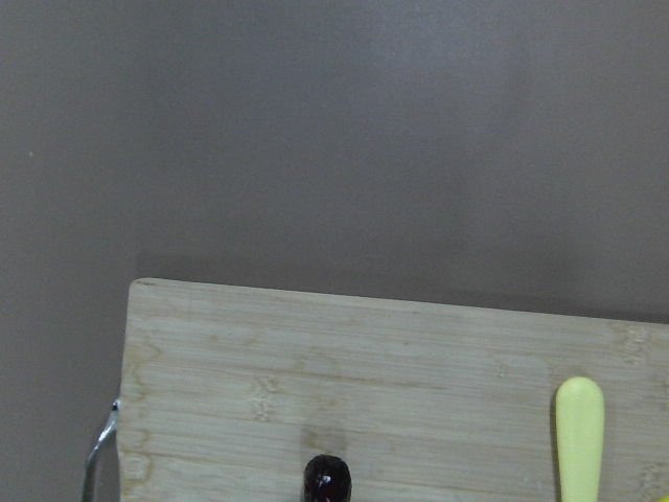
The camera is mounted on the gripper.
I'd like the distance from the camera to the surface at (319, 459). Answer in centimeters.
22.4 centimeters

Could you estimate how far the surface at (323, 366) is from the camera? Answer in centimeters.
23.7 centimeters

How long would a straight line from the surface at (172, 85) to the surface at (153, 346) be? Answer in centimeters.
13.9 centimeters

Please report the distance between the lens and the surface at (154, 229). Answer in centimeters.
26.0 centimeters

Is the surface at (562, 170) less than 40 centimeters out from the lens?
yep

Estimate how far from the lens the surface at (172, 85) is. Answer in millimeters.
261 millimeters

